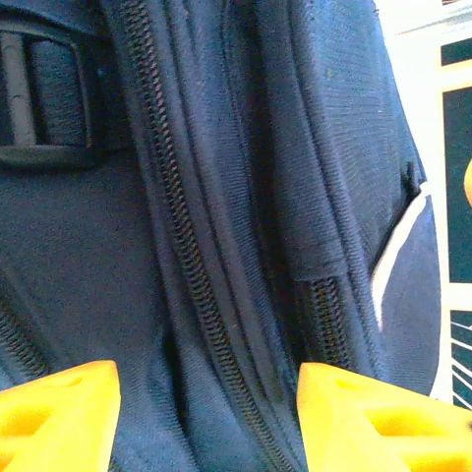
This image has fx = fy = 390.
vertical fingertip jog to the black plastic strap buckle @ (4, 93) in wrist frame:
2.4 in up
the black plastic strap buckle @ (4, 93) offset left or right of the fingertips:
2.0 in left
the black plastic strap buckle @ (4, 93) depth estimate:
3.7 in
